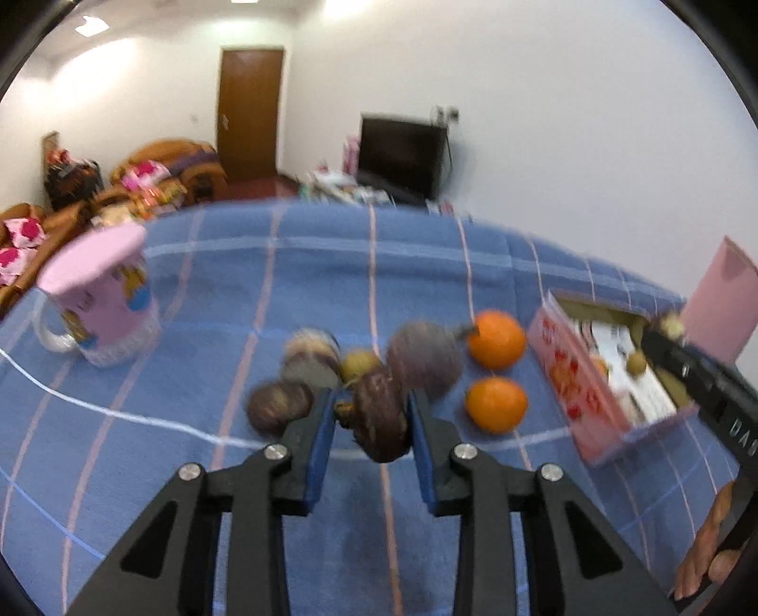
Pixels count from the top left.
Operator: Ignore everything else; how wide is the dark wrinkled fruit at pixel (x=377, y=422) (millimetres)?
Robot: 20 millimetres
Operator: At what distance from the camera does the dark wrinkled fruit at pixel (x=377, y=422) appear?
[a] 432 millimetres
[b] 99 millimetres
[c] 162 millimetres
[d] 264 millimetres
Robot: b
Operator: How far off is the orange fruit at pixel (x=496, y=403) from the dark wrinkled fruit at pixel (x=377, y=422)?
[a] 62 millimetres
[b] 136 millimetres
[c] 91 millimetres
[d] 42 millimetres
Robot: c
